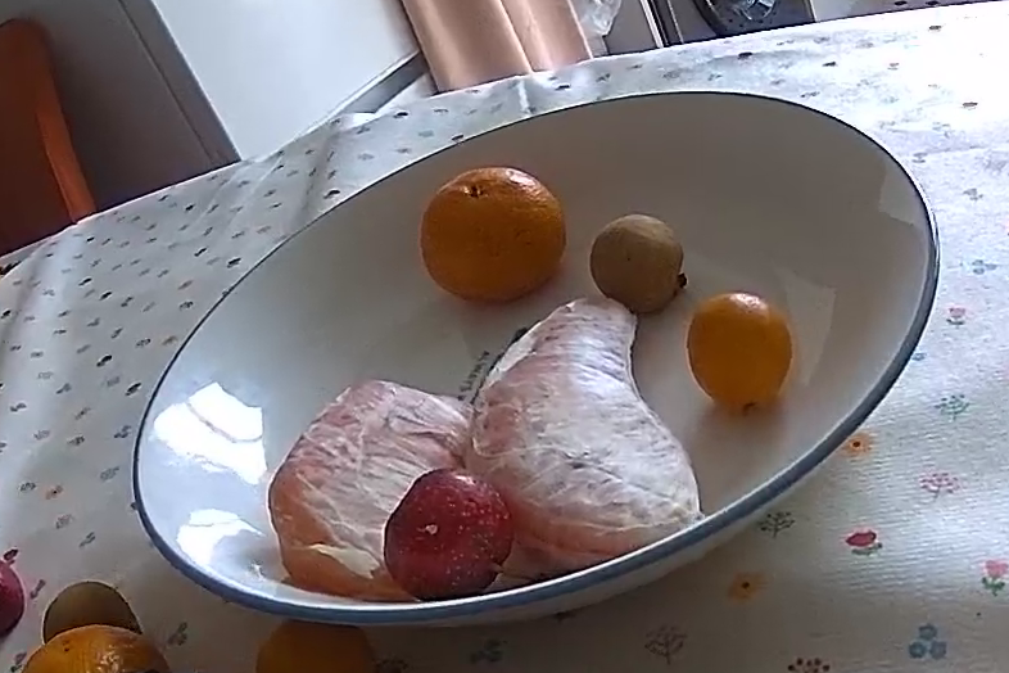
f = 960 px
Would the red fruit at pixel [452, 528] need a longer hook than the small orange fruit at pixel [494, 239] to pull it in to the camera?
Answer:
No.
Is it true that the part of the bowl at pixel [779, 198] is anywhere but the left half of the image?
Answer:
Yes.
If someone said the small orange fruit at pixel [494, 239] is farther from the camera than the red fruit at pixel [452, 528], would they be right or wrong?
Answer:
Right.
